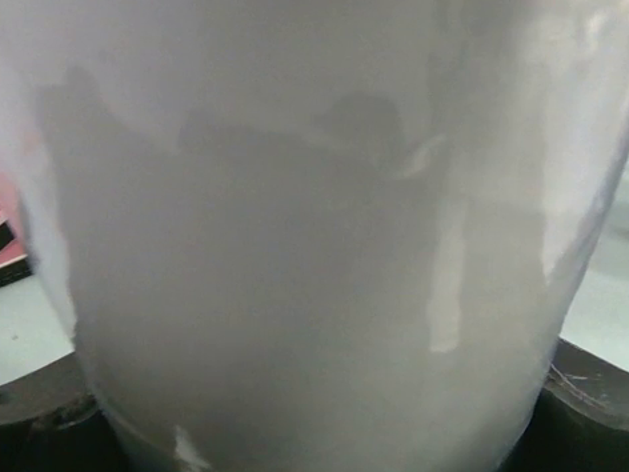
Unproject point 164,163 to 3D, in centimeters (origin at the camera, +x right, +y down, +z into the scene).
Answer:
(-1.2, -0.6, 4.9)

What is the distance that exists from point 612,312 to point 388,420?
16.29 inches

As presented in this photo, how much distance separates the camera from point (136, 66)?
0.045 metres

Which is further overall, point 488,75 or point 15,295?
point 15,295

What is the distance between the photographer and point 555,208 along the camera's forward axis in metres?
0.055

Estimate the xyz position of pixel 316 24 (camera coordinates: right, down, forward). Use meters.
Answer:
(0.000, -0.015, 0.041)

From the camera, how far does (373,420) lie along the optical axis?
0.062 m

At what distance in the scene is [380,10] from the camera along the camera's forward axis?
41 mm

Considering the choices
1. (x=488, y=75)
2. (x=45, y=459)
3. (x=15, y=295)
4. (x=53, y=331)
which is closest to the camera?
(x=488, y=75)

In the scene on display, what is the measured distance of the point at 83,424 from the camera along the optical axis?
0.241 feet

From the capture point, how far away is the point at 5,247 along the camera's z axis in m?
0.540

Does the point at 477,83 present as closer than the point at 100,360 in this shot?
Yes

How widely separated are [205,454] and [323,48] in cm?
5.0

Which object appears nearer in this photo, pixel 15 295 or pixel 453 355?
pixel 453 355

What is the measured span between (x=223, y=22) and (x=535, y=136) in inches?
1.09

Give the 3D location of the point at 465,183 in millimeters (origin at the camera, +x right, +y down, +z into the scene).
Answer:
(13, -5, 49)

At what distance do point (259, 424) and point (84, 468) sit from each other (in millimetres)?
26

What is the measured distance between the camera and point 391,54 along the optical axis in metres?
0.042

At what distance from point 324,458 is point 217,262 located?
2.8 cm

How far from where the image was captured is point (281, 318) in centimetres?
5.5

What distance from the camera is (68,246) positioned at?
5.8 centimetres

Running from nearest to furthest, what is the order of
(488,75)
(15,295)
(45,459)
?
(488,75) → (45,459) → (15,295)

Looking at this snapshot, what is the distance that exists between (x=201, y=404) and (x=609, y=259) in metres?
0.466
